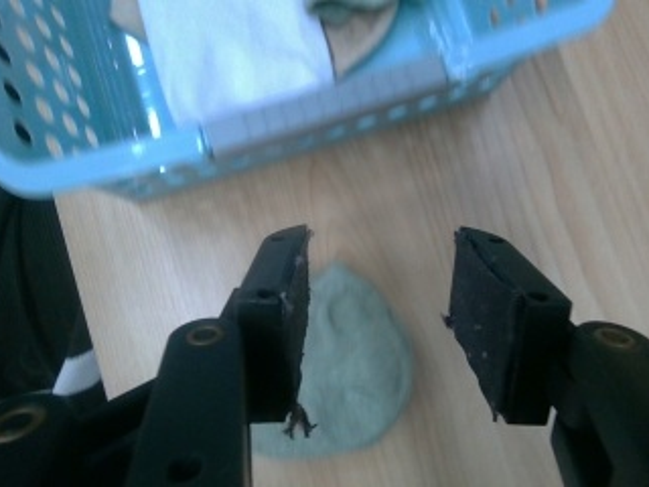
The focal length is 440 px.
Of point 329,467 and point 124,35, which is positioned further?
point 124,35

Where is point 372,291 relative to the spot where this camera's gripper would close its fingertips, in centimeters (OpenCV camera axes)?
(0.8, 1.4, 7.7)

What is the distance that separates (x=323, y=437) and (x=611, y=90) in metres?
0.227

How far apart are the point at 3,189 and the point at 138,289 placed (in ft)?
0.363

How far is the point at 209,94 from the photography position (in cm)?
20.0

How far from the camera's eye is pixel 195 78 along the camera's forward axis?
199 millimetres

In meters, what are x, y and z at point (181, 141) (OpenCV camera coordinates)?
(-0.044, -0.032, 0.137)

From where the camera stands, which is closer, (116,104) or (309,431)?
(309,431)

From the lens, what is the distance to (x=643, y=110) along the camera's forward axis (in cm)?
22.4

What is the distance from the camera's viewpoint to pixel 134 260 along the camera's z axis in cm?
21.4

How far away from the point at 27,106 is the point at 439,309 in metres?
0.188

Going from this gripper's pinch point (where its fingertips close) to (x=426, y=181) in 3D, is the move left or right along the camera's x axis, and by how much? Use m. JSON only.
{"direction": "right", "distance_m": 0.039}

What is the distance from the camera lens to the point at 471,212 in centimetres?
21.8

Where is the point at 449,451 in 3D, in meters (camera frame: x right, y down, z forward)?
(0.059, 0.098, 0.206)

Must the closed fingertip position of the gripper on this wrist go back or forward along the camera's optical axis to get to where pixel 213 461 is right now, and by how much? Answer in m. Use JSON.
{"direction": "back", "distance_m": 0.064}

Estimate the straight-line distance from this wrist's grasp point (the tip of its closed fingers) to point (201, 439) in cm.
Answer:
6.8

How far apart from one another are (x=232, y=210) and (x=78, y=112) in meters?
0.078

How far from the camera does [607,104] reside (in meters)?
0.224

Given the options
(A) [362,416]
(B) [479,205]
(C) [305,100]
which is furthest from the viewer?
(B) [479,205]

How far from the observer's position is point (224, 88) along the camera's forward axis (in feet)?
0.658

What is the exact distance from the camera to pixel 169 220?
8.52 inches

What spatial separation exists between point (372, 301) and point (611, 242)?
129 millimetres

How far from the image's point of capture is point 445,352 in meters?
0.211

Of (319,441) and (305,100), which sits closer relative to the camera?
(305,100)

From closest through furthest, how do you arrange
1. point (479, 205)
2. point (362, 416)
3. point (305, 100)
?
1. point (305, 100)
2. point (362, 416)
3. point (479, 205)

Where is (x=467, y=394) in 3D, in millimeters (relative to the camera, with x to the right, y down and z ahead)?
(69, 72, 209)

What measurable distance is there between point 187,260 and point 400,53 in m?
0.148
